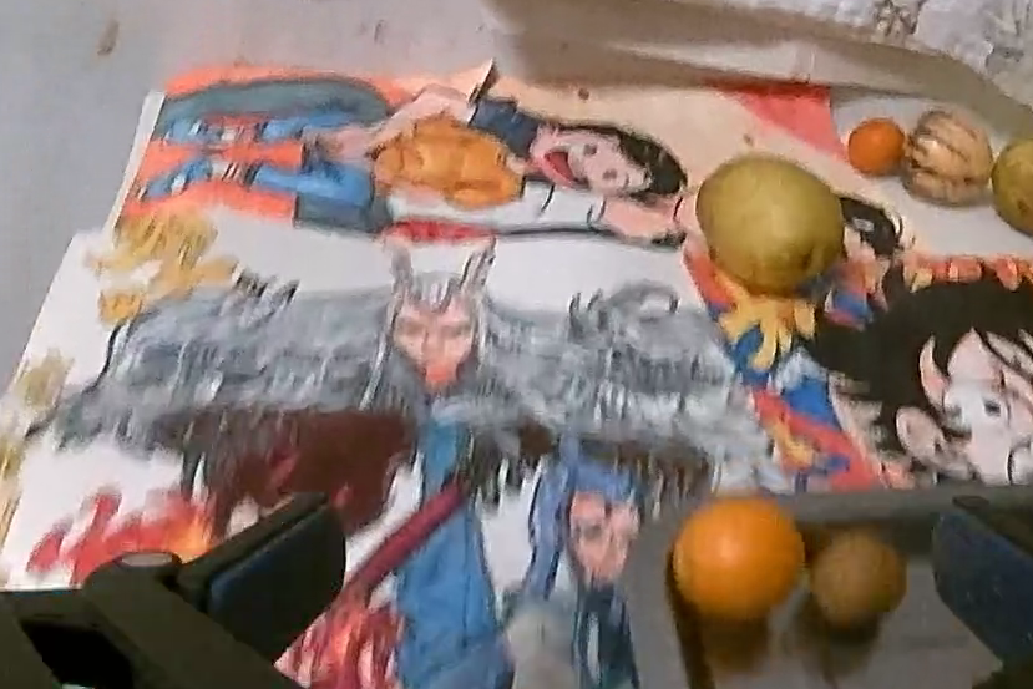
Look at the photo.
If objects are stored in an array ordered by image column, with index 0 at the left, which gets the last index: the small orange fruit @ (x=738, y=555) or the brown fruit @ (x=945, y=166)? The brown fruit.
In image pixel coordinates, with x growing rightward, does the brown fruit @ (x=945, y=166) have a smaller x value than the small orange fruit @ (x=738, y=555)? No.
